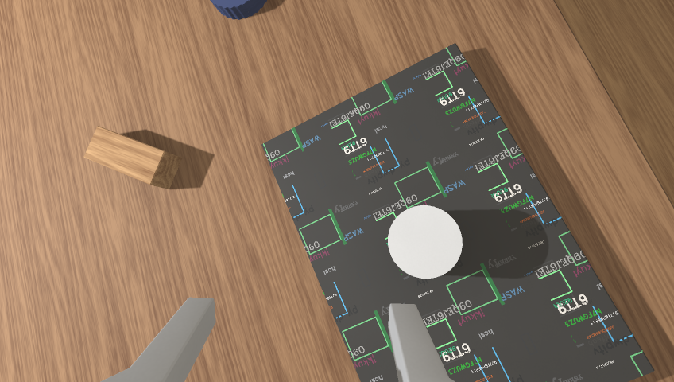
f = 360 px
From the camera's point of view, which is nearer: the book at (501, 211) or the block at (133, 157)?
The book is closer to the camera.

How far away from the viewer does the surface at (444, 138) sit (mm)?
It's roughly 242 mm from the lens.

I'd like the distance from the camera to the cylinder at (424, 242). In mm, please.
The cylinder at (424, 242) sits about 203 mm away.

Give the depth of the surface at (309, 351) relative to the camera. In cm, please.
Around 25.4 cm.

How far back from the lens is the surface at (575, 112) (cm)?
Looks like 24.2 cm.

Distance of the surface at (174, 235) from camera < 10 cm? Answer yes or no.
No.

